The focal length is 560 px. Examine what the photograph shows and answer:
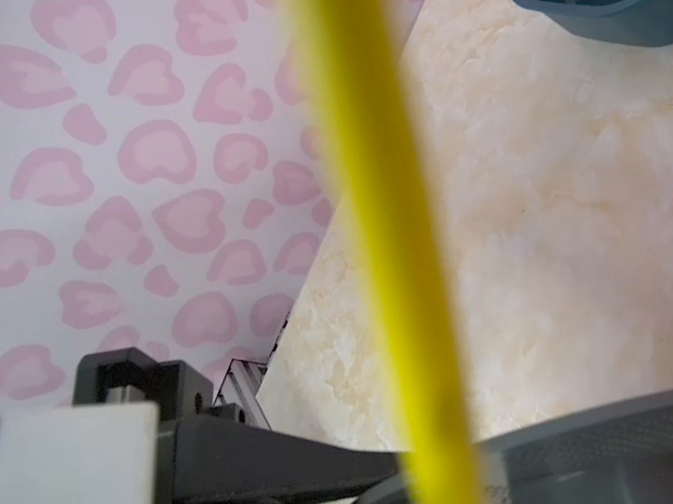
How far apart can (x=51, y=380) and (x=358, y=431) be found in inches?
14.70

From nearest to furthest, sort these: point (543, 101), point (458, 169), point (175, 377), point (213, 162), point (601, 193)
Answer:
point (175, 377) → point (601, 193) → point (543, 101) → point (458, 169) → point (213, 162)

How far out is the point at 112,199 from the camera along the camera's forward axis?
68.0 cm

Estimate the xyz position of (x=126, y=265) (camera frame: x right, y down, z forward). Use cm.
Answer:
(-21.3, 1.2, 70.7)

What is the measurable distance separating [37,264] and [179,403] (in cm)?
52.6

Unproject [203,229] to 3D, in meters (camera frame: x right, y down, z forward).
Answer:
(-0.140, -0.026, 0.721)

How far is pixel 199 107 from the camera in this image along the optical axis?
2.215 feet

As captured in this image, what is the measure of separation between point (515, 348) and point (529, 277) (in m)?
0.048

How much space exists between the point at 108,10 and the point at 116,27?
1.5 centimetres

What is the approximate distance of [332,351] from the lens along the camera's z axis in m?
0.589

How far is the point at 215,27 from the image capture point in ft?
2.138

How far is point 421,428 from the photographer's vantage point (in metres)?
0.073

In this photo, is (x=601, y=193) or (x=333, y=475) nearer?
(x=333, y=475)

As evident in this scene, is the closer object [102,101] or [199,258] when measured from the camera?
[102,101]

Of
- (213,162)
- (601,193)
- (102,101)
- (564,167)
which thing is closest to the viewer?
(601,193)

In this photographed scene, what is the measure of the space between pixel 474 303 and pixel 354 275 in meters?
0.187

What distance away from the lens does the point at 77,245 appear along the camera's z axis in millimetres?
684

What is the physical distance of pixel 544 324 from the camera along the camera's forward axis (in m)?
0.362

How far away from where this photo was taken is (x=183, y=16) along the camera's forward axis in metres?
0.639

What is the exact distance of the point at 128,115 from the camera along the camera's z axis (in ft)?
2.153

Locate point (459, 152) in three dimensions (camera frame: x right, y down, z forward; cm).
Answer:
(11.2, -8.4, 49.2)

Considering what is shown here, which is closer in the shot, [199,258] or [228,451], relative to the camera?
[228,451]

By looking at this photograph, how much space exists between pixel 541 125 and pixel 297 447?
325 millimetres
